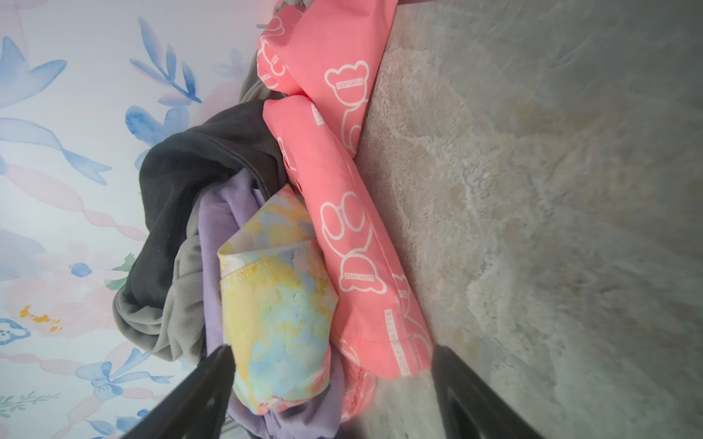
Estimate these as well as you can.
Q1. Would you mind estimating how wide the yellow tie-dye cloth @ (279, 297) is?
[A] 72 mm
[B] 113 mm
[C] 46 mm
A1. A

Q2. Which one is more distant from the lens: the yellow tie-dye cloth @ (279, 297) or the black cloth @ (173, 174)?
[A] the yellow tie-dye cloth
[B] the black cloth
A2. B

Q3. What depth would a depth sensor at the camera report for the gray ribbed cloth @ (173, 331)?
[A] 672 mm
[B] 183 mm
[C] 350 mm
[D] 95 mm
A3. B

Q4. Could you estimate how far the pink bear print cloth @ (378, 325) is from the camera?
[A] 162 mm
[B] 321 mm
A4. A

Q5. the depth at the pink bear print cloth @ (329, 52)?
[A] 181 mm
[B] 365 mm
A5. A

